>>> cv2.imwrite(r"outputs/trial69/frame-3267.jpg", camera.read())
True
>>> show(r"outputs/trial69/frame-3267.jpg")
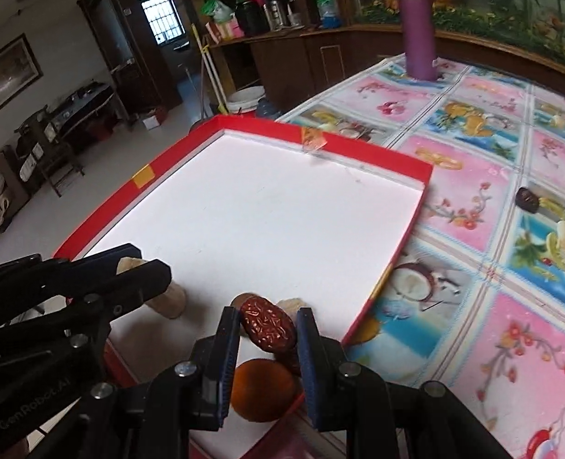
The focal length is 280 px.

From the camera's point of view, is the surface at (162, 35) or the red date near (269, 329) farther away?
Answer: the surface at (162, 35)
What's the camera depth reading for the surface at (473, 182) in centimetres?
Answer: 22.0 centimeters
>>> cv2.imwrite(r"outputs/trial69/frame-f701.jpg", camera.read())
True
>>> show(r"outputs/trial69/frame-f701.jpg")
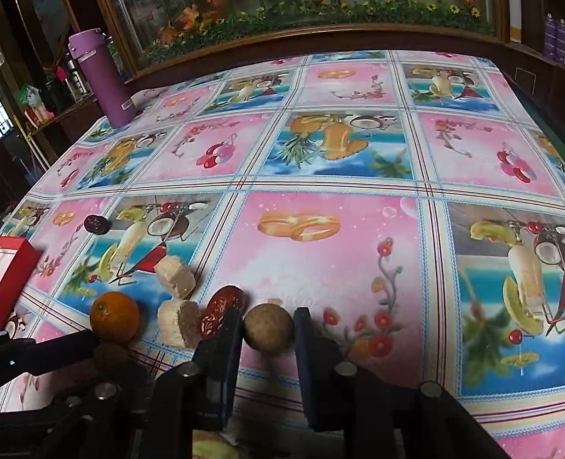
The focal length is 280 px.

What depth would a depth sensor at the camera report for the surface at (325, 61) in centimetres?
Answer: 39.4 centimeters
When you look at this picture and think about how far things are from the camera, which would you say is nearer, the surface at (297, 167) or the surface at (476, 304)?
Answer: the surface at (476, 304)
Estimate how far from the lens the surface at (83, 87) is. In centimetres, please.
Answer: 128.8 centimeters
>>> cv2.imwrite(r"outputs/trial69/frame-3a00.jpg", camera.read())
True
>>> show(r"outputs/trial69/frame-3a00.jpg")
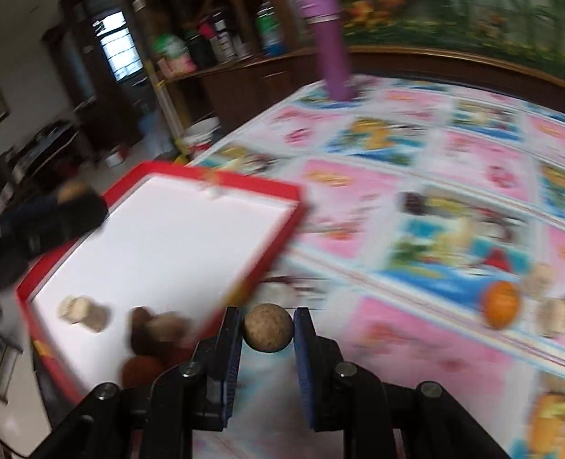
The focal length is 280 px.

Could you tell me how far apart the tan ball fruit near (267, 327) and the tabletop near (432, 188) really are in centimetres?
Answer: 23.3 centimeters
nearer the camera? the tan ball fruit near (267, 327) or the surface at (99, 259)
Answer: the tan ball fruit near (267, 327)
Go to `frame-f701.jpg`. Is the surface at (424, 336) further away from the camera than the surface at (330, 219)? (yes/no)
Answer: no
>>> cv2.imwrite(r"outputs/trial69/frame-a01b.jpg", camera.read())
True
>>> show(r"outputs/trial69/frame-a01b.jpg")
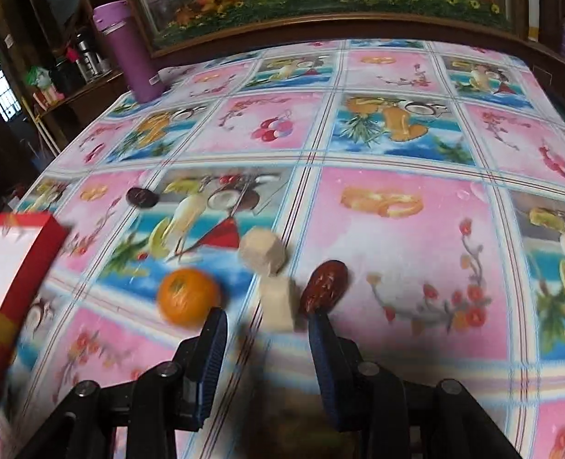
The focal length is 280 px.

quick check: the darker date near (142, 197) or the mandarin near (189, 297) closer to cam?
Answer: the mandarin
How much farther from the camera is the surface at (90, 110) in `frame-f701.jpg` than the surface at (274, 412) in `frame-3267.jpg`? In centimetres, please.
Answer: 106.4 centimeters
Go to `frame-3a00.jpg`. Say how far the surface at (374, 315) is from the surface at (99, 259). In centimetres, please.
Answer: 28.7 centimeters
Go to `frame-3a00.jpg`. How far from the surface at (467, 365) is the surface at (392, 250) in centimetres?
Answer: 11.0 centimeters
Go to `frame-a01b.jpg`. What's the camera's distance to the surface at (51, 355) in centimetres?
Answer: 13.6 centimeters
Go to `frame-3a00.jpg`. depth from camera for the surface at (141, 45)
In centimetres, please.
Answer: 165.8 centimeters
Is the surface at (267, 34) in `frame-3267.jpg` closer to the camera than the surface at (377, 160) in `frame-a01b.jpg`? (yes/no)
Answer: no
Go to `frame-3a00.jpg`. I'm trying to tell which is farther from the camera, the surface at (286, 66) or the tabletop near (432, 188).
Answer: the surface at (286, 66)
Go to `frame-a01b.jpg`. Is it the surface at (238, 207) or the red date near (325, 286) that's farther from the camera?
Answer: the surface at (238, 207)
